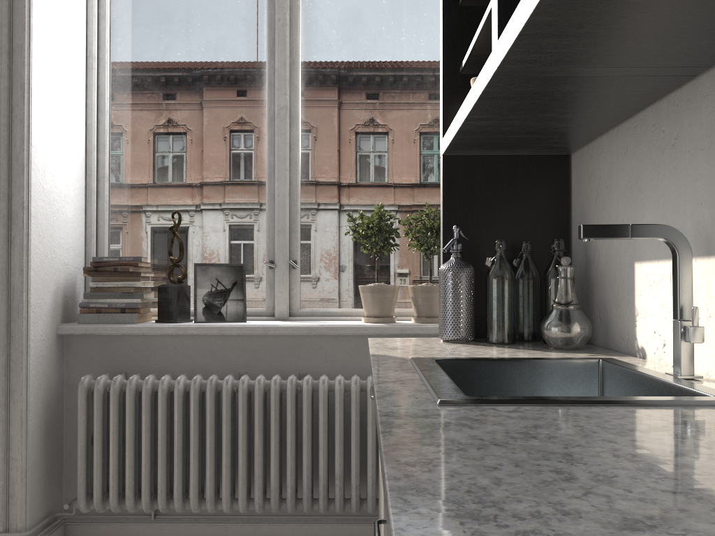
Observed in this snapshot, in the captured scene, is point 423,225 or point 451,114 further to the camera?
point 423,225

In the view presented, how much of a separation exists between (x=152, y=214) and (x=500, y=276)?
1761mm

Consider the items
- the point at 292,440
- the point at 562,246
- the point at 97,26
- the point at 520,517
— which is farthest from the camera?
the point at 97,26

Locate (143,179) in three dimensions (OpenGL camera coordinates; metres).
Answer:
(-0.99, 0.43, -2.86)

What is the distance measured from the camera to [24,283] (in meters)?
2.33

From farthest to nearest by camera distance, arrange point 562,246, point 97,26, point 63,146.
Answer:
1. point 97,26
2. point 63,146
3. point 562,246

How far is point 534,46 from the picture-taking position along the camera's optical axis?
105cm

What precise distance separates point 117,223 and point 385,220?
4.11 ft

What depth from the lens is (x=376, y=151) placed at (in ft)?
9.36

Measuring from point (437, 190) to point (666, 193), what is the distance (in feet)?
5.07

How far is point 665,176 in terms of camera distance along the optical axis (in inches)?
53.1

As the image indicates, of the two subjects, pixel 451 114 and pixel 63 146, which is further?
pixel 63 146

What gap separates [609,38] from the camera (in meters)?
1.01

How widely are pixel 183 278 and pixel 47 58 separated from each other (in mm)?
1027

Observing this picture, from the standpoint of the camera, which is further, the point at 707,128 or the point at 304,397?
the point at 304,397

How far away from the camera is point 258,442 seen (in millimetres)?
2419

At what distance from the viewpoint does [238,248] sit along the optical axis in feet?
9.36

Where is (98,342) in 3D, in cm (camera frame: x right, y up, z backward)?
(-110, -29, -261)

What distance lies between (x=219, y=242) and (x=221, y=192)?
23cm

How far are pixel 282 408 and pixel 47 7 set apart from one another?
188cm

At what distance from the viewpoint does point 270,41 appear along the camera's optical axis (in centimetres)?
284

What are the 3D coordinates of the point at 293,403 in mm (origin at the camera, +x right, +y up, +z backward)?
(-250, -508, -2423)

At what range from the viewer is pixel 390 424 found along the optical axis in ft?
2.56
